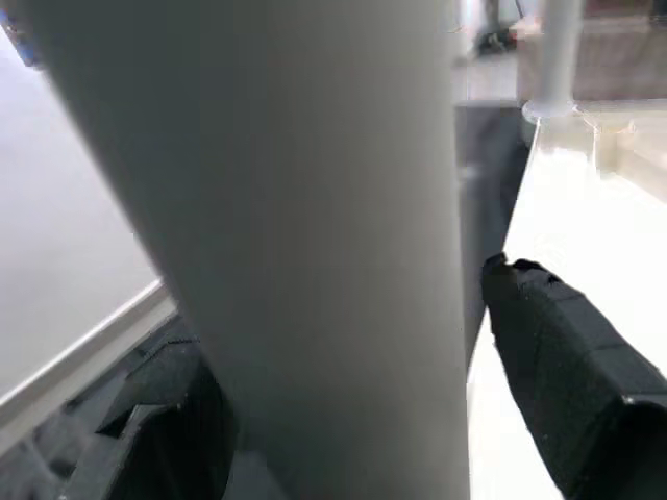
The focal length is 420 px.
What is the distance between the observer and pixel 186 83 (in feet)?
0.14

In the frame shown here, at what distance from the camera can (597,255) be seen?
0.982ft

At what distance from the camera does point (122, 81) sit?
45mm

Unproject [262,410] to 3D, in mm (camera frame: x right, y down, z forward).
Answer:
(-11, 26, 65)

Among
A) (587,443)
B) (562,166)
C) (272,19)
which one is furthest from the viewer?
(562,166)

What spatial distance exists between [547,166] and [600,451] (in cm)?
41.4

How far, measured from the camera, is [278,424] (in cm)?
6.5

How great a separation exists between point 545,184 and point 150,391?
40.0cm

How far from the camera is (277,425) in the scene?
0.07 metres

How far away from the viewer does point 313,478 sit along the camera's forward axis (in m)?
0.07

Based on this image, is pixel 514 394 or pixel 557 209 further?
pixel 557 209

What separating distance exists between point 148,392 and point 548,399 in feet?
0.21

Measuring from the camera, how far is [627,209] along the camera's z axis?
335 mm

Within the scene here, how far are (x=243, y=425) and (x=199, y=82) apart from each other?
0.172 feet

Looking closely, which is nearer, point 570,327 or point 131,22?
point 131,22

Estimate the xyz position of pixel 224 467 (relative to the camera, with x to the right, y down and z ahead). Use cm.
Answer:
(-1.8, 3.7, 6.9)

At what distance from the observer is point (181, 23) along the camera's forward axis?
4.0 centimetres

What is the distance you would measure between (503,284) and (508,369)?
0.02m

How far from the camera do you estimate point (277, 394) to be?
0.203ft

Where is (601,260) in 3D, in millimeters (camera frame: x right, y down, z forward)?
(187, 13, 294)

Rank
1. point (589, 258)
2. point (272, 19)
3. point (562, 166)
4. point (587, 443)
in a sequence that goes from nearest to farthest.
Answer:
point (272, 19), point (587, 443), point (589, 258), point (562, 166)

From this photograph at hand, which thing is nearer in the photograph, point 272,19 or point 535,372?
point 272,19
